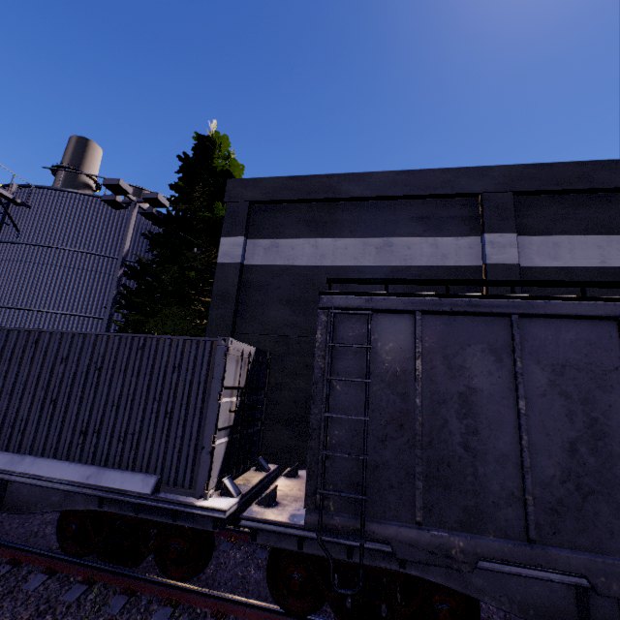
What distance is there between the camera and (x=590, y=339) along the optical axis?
4.29m

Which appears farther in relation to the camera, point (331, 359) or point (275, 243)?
point (275, 243)

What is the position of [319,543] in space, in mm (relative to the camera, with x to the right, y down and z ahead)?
(122, 3101, 4109)

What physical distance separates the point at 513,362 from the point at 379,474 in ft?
8.08

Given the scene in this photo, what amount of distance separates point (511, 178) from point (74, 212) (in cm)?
1898

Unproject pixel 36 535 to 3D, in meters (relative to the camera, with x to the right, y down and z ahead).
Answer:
(-5.60, 4.61, 6.34)

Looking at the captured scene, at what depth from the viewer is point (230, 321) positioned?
1066cm

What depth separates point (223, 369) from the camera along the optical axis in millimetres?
5469

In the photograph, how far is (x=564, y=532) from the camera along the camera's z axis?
383 cm

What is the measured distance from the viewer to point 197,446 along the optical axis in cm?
530

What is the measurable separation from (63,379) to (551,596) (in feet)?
27.8

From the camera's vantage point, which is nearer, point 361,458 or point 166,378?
point 361,458

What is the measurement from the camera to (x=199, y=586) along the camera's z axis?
518cm

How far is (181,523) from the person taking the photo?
4941 mm

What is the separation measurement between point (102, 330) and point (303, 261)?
739cm

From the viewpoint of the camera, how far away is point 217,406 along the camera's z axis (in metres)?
5.33

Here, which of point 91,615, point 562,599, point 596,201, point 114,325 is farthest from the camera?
point 114,325

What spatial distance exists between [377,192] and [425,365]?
795 cm

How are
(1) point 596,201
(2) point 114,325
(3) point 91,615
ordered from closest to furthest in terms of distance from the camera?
1. (3) point 91,615
2. (1) point 596,201
3. (2) point 114,325

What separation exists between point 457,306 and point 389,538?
333 centimetres

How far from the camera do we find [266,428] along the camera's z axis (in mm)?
9766

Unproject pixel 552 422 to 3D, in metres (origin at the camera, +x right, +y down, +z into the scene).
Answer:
(3.23, 1.50, 4.12)
